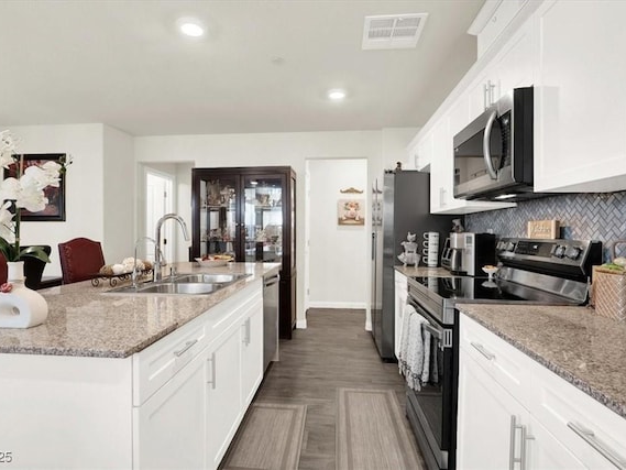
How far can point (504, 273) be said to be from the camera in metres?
2.20

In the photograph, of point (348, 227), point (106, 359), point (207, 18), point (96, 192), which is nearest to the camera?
point (106, 359)

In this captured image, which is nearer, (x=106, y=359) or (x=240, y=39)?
(x=106, y=359)

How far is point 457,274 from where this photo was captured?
8.51ft

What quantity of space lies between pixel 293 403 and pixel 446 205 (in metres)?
1.85

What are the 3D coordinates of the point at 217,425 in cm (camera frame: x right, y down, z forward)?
(-44, 88, 161)

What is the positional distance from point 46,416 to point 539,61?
2.08 m

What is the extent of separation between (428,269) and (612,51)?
81.2 inches

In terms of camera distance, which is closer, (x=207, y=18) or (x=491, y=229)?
(x=207, y=18)

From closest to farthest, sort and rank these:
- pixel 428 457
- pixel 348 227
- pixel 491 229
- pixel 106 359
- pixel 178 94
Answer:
pixel 106 359 < pixel 428 457 < pixel 491 229 < pixel 178 94 < pixel 348 227

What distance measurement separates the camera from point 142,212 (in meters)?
4.94

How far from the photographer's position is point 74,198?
4249 millimetres

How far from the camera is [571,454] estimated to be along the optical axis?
81 centimetres

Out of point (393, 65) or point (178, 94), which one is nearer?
point (393, 65)

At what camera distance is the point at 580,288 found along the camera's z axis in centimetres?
155

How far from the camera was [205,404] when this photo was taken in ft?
4.74

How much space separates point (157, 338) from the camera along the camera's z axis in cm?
103

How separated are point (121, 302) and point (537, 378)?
151 centimetres

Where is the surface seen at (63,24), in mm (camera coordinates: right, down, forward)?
(-1578, -1327, 2168)

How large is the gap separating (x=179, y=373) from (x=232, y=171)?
3.32 metres

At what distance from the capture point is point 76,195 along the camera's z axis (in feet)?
13.9

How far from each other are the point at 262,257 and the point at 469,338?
10.3 ft

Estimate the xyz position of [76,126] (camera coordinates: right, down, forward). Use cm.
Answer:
(-290, -134, 422)
